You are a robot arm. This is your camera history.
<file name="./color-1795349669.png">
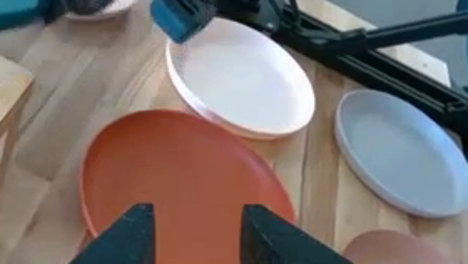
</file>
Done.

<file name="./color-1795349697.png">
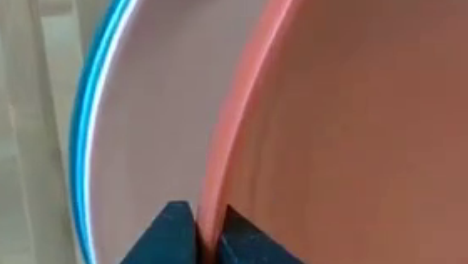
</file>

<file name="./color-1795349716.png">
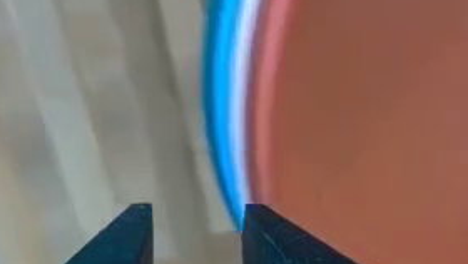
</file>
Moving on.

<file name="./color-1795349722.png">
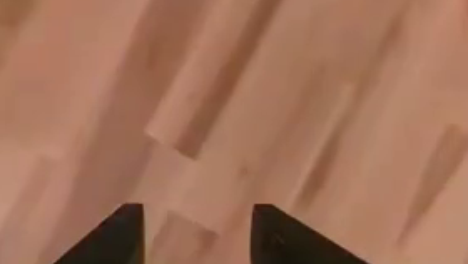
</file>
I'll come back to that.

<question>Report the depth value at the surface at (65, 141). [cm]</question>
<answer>36.1</answer>
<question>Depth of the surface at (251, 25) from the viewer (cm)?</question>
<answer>40.6</answer>
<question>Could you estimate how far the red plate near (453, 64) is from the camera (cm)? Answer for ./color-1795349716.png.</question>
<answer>18.1</answer>
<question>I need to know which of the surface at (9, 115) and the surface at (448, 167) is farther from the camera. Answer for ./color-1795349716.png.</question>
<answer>surface at (9, 115)</answer>
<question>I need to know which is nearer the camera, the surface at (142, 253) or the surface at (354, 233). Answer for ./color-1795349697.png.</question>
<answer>surface at (142, 253)</answer>
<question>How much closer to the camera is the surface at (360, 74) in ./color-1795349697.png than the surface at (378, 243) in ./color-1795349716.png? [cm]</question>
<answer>5.8</answer>
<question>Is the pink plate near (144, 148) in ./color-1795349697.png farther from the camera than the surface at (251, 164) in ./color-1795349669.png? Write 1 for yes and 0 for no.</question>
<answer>0</answer>
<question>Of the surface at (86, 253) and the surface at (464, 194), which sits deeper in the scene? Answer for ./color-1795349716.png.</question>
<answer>surface at (464, 194)</answer>
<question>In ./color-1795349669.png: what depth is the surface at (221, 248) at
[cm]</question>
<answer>47.0</answer>
